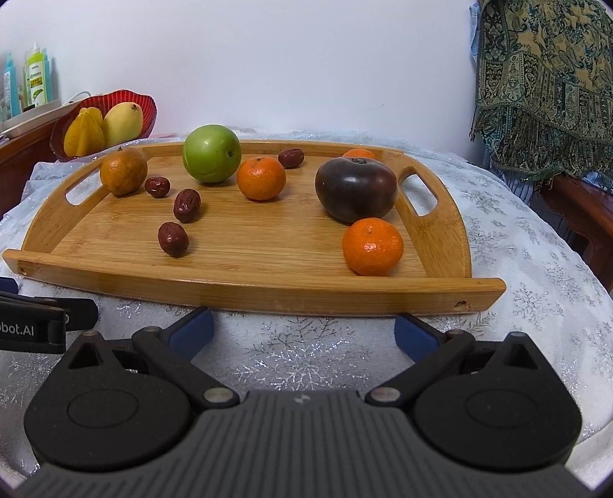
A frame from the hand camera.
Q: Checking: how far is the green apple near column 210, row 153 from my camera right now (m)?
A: around 0.241 m
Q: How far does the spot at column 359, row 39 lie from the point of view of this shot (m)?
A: around 0.500 m
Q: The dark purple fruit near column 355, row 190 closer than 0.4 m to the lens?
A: yes
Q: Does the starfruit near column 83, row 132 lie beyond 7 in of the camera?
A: yes
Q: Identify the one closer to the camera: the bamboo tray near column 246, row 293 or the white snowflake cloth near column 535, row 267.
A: the bamboo tray
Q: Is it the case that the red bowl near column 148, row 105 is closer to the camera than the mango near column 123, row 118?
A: no
